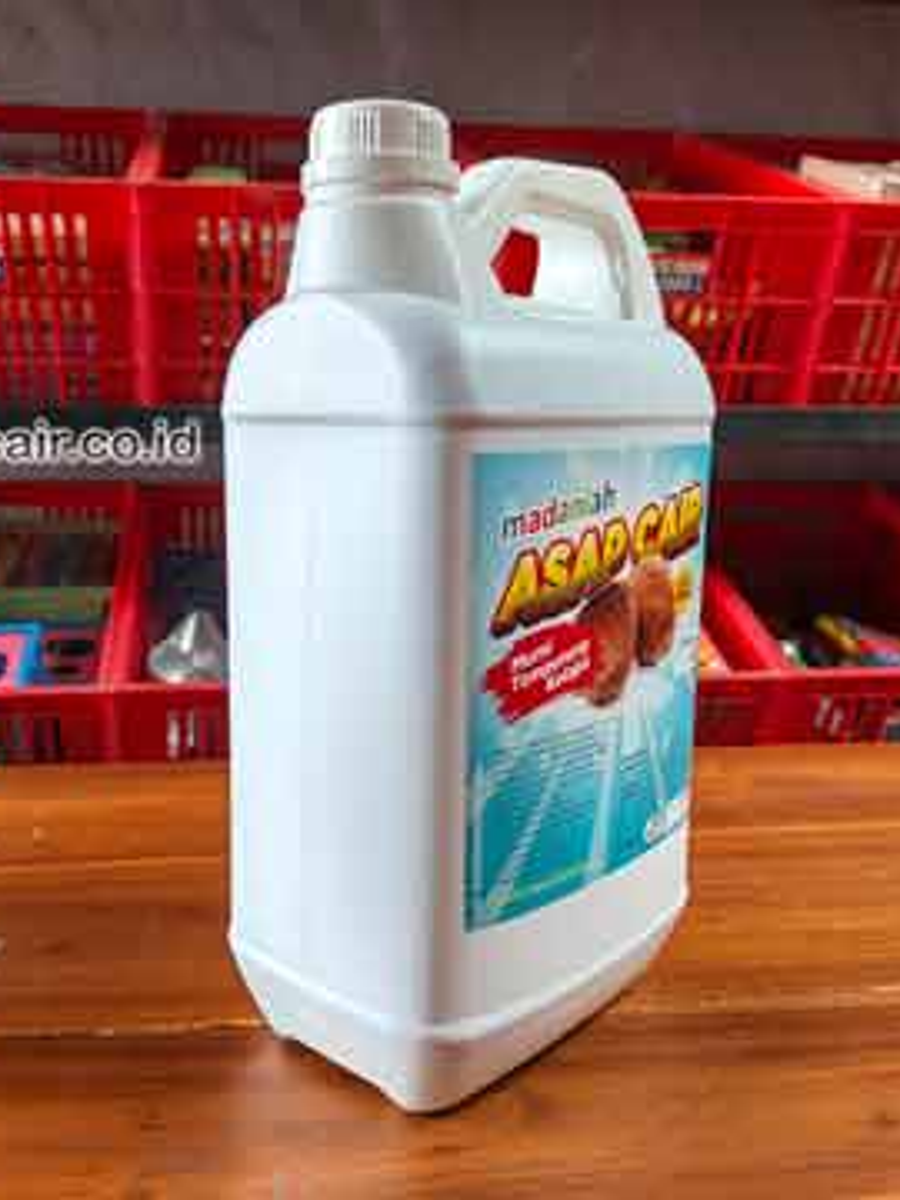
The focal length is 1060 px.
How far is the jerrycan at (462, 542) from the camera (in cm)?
37.6
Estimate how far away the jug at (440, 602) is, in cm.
37.6
